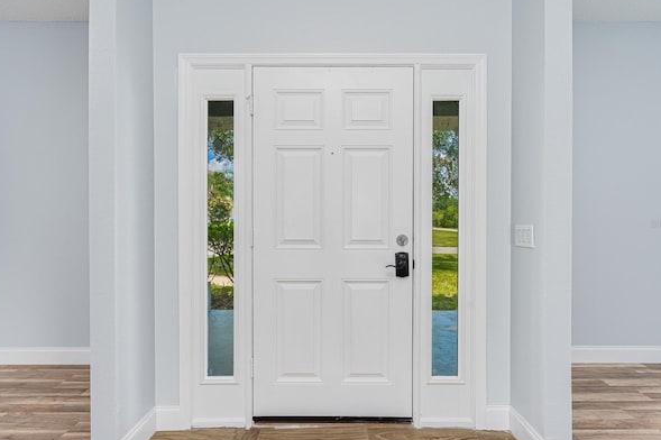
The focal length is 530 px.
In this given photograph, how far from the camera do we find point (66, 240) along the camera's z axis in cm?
412

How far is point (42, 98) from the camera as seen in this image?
4126 mm

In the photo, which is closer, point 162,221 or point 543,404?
point 543,404

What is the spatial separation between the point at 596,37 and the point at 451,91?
1895 millimetres

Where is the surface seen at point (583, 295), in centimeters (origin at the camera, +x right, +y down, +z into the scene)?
(194, 58, 408)

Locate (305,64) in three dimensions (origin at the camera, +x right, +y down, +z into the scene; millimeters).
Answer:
(-137, -860, 2953)

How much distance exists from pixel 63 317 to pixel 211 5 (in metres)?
2.66

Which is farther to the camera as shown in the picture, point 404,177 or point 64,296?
point 64,296

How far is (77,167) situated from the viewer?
4.12 m

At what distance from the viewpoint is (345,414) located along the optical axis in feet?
9.76

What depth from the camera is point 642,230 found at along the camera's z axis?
4086mm

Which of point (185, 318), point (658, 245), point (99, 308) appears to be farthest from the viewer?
point (658, 245)

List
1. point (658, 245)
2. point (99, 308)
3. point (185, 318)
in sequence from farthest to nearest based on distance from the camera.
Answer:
1. point (658, 245)
2. point (185, 318)
3. point (99, 308)

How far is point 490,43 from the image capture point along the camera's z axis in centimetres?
294

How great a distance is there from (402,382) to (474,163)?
4.18 ft

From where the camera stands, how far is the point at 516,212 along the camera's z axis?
283cm

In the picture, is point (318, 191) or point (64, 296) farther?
point (64, 296)

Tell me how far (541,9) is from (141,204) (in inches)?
85.8

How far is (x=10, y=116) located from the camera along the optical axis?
13.5 feet

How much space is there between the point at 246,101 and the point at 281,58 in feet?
0.99

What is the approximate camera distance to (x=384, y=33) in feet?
9.68

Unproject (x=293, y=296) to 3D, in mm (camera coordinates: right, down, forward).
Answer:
(-207, 430, 2975)

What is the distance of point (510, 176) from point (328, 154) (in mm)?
1008
